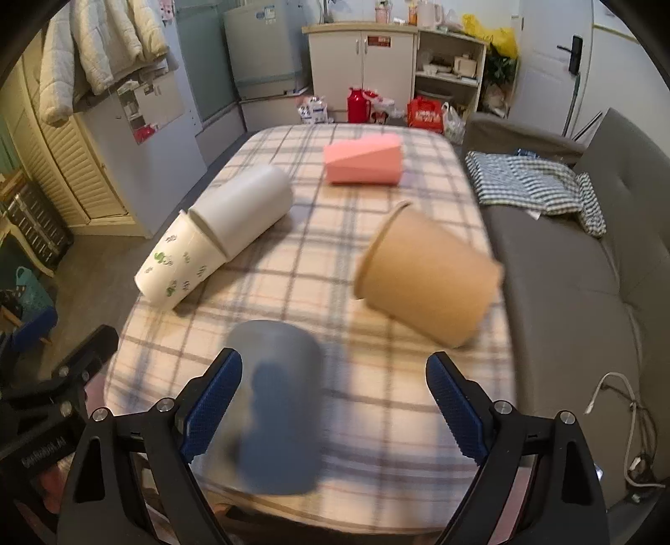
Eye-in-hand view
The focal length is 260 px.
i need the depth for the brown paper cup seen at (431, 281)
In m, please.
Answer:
0.155 m.
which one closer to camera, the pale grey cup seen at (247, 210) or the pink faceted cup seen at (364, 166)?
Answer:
The pale grey cup.
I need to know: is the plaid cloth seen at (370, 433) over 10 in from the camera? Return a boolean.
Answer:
False
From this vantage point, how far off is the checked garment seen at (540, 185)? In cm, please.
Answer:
59.1 cm.
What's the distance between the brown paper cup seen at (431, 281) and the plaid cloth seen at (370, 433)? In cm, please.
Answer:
11.6 cm.
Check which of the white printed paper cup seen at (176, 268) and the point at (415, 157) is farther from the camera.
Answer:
The point at (415, 157).
